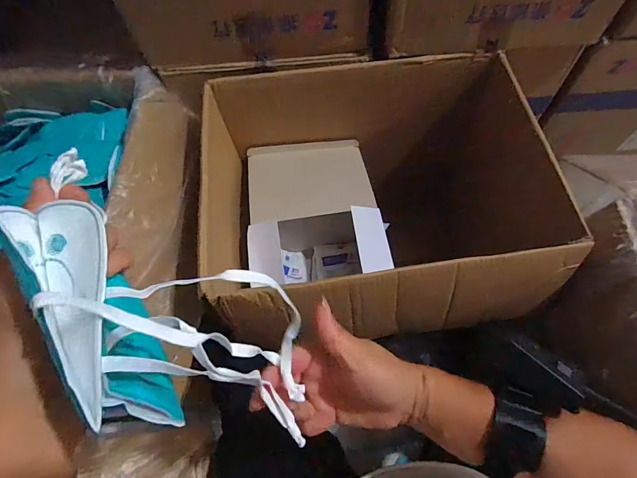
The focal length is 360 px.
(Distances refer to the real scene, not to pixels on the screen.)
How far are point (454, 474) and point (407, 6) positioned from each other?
2.158 ft

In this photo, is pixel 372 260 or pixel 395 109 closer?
pixel 372 260

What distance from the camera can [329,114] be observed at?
848 mm

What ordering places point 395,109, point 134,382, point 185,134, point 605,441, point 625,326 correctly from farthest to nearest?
point 395,109 → point 185,134 → point 625,326 → point 605,441 → point 134,382

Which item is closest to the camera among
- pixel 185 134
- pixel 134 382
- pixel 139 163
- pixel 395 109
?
pixel 134 382

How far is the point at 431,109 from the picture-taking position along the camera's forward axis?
0.791 meters

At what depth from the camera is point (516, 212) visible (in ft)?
2.209

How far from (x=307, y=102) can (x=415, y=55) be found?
0.860 feet

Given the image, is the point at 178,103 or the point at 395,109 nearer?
the point at 178,103

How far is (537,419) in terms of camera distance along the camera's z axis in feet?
0.872

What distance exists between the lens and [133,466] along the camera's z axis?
47.5 cm

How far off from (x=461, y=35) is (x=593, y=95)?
48.2cm

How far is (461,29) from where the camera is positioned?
0.624 meters

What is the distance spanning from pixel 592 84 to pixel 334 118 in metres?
0.649

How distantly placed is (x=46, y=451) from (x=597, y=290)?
632 millimetres

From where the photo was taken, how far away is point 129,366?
0.191m

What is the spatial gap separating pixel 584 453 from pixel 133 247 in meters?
0.580

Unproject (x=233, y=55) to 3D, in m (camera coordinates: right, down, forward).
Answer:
(-0.152, -0.335, 0.663)

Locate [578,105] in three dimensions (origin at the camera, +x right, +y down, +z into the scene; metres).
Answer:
(0.681, -0.352, 0.891)

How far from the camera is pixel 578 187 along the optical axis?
1.961 ft

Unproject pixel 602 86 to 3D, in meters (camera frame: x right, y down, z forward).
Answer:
(0.695, -0.374, 0.824)

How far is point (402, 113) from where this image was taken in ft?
2.679
